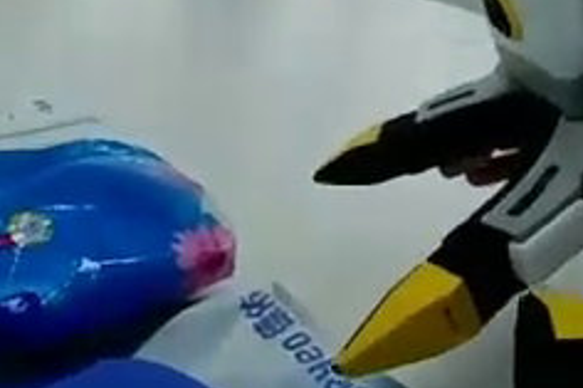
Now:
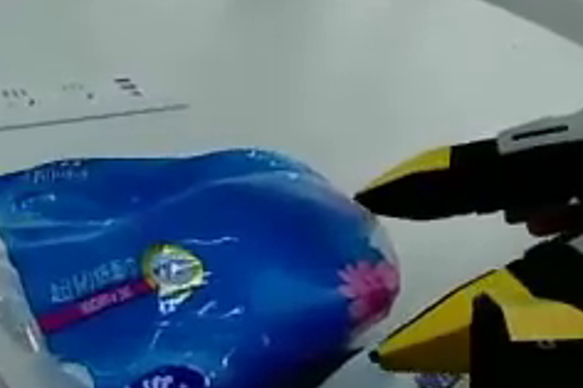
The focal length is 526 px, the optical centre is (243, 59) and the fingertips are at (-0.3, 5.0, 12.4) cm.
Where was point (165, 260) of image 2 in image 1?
[25, 221]
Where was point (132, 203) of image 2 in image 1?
[3, 182]
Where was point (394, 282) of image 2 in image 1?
[229, 244]
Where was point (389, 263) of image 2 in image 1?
[224, 227]
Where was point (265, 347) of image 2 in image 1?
[94, 282]
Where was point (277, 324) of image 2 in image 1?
[110, 268]
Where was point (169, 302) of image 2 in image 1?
[25, 249]
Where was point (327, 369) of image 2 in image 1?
[169, 312]
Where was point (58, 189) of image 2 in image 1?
out of view
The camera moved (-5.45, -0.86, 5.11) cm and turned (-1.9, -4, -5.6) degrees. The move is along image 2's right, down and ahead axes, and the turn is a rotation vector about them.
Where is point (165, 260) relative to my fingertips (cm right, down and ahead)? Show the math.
Match in image 1: (25, 221)
Lens distortion: too large to triangulate
Depth ≈ 14.4 cm
Right of the camera ≈ -2.3 cm
Down from the camera ≈ 5.8 cm
Offset = (right, down, depth) - fingertips = (-2.3, 5.8, 14.4) - (-0.3, 5.0, 12.4) = (-2.0, 0.8, 2.0) cm
If I closed now, would that point be between the fingertips? no
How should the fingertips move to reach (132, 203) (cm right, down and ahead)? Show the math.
Match in image 1: (3, 182)
Lens distortion: too large to triangulate
Depth ≈ 15.0 cm
Right of the camera ≈ -3.3 cm
Down from the camera ≈ 4.3 cm
Offset = (right, down, depth) - fingertips = (-3.3, 4.3, 15.0) - (-0.3, 5.0, 12.4) = (-3.0, -0.7, 2.6) cm
If I closed now, would that point be between the fingertips? no
